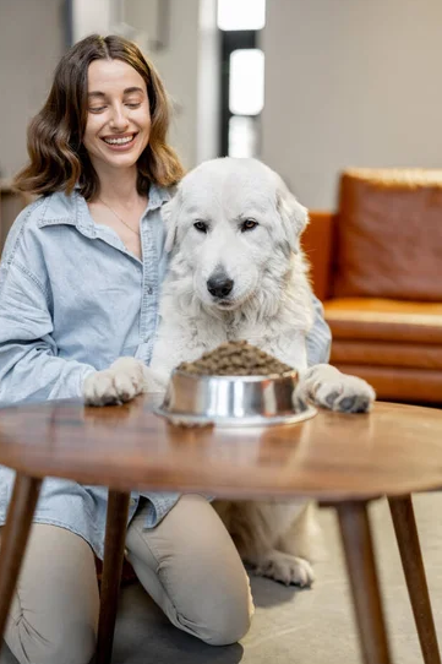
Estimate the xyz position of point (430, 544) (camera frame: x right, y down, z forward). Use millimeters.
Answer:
(645, 654, 2556)

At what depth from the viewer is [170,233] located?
1983 mm

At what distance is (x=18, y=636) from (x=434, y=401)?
9.04 feet

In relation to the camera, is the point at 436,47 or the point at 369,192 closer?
the point at 369,192

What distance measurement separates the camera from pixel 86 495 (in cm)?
190

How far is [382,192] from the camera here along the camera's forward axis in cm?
470

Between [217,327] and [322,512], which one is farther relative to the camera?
[322,512]

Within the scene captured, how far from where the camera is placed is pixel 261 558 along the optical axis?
2300 mm

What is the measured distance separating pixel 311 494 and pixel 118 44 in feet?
4.71

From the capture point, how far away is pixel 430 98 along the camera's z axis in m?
5.76

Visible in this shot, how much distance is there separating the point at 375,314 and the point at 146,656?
248 cm

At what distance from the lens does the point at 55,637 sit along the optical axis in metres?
1.72

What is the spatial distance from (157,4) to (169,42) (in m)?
0.41

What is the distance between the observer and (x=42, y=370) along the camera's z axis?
1.76 meters

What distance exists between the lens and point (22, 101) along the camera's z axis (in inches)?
244

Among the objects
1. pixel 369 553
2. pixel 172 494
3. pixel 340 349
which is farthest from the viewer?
pixel 340 349

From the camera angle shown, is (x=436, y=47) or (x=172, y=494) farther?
(x=436, y=47)

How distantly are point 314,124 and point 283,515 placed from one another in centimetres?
435

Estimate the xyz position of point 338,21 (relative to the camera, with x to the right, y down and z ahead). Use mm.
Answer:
(838, -2213, 5886)

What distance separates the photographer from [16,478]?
1.17 meters

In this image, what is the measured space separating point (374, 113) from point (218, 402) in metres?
5.02

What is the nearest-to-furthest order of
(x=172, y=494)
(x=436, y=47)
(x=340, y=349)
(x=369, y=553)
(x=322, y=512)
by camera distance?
(x=369, y=553) < (x=172, y=494) < (x=322, y=512) < (x=340, y=349) < (x=436, y=47)

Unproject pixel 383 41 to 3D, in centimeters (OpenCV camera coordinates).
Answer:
(115, -205, 581)
